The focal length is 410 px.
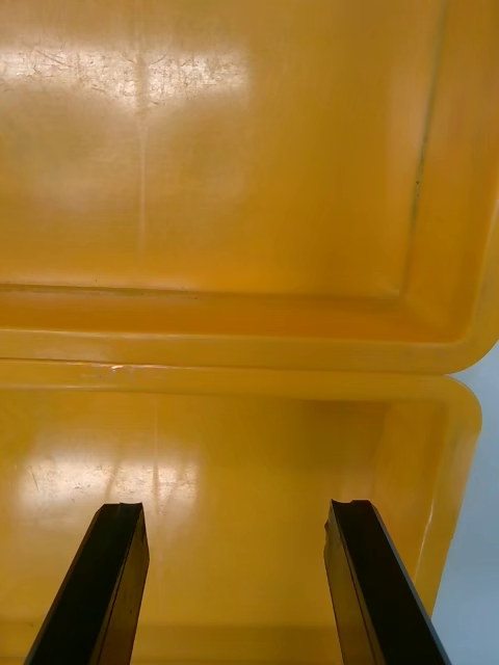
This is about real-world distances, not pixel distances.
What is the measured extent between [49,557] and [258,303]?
0.803 feet

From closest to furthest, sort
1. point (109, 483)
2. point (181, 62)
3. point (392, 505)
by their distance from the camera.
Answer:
point (181, 62) → point (392, 505) → point (109, 483)

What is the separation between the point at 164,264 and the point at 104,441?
12.4 centimetres

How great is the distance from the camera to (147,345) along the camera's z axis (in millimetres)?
181

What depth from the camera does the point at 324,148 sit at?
0.717 feet

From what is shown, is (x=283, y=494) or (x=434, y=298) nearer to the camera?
(x=434, y=298)

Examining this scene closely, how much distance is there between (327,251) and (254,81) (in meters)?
0.098

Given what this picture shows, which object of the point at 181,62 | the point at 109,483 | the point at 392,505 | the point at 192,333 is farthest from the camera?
the point at 109,483

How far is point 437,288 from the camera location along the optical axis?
0.205 meters

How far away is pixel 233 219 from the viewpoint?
0.229 m

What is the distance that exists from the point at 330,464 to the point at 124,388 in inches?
6.20

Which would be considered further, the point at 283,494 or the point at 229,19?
the point at 283,494

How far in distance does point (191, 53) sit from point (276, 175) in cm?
7.3

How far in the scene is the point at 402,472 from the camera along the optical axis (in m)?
0.239

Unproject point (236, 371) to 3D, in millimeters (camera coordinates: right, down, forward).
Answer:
(-1, 22, 184)

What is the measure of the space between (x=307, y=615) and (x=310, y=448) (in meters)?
0.150

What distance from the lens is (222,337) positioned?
0.592ft

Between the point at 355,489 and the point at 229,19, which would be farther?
the point at 355,489

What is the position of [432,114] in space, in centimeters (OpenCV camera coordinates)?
(10.2, -10.9, 21.3)

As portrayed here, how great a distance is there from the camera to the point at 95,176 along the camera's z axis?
222mm

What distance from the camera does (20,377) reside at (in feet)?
0.608

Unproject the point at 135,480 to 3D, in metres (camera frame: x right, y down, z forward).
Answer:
(-0.071, 0.107, 0.276)

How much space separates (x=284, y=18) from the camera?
7.91 inches
